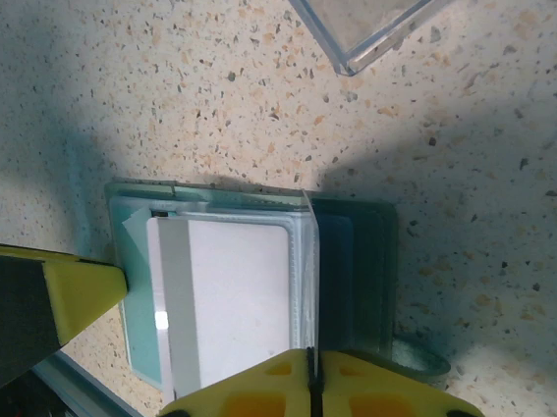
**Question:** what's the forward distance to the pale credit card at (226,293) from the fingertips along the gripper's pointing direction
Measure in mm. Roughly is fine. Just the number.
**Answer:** 50

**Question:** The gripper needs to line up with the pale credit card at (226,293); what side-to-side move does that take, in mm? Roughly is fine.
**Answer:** left by 33

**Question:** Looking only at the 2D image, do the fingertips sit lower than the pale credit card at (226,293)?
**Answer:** yes

